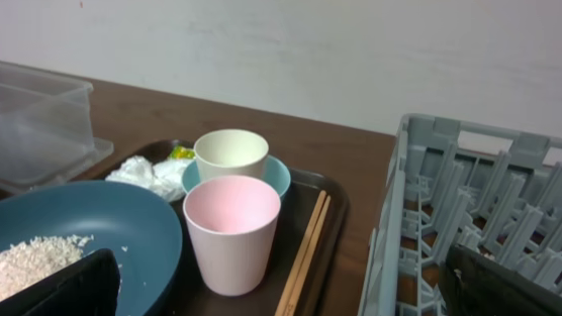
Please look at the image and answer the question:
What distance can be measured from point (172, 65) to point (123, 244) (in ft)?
1.579

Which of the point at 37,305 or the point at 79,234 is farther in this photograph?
the point at 79,234

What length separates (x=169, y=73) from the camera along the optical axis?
2.313 ft

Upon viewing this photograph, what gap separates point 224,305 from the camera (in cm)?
27.4

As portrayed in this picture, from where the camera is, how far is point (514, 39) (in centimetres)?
48.3

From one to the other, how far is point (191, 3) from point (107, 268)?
634mm

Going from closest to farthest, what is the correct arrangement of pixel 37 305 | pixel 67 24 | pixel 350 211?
pixel 37 305 < pixel 350 211 < pixel 67 24

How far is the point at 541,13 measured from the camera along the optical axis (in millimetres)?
461

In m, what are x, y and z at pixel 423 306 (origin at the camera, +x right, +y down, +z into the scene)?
(0.116, 0.121, 0.269)

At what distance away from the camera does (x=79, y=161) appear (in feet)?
1.460

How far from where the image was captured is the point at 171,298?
0.275 metres

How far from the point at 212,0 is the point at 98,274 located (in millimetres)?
616

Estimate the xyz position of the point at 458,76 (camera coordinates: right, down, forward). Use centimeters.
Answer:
(28.4, -13.1, 52.8)

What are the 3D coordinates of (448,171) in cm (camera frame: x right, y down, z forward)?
(21.3, 1.7, 42.1)

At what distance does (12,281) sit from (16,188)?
170 millimetres

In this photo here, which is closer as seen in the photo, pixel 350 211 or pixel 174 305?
pixel 174 305

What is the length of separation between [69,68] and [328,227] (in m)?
0.780

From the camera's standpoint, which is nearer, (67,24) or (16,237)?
(16,237)

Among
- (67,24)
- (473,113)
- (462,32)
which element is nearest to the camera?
(462,32)

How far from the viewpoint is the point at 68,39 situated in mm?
755

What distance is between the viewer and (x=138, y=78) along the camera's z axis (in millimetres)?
738

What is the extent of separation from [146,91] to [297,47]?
36.2 cm

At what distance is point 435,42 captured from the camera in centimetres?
51.7
